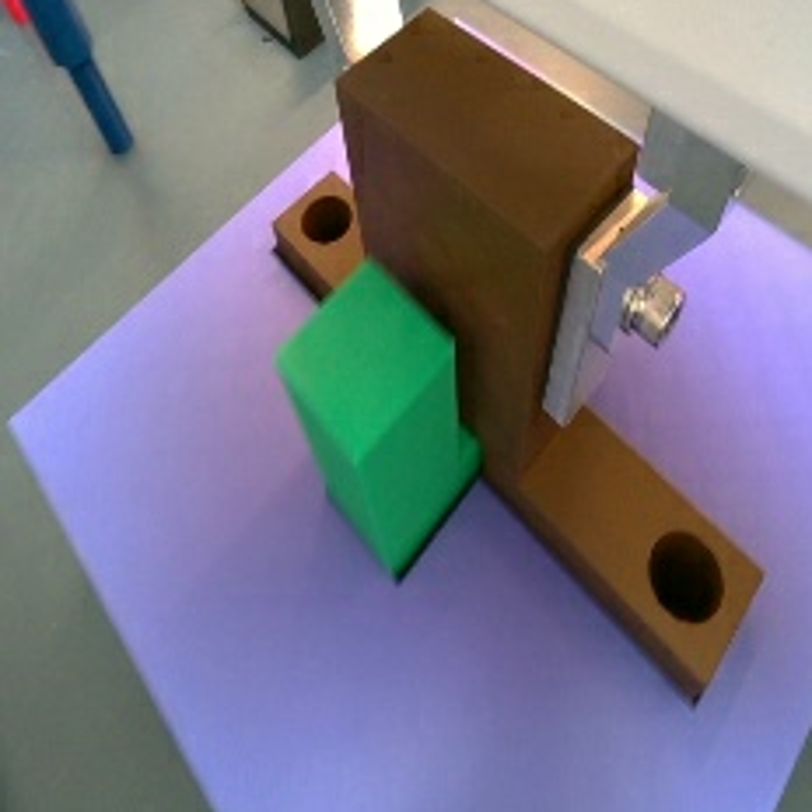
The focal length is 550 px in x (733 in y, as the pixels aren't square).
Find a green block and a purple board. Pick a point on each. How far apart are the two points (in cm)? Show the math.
Green block: pixel (369, 379), depth: about 12.2 cm
Purple board: pixel (313, 694), depth: about 14.9 cm
Gap in the image plane: about 6.6 cm
Depth gap = 14.9 - 12.2 = 2.7 cm
Total distance = sqrt(gap in the image plane^2 + depth gap^2) = sqrt(6.6^2 + 2.7^2) = 7.1 cm
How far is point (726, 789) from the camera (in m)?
0.134
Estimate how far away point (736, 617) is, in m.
0.148
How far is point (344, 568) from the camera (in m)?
0.162
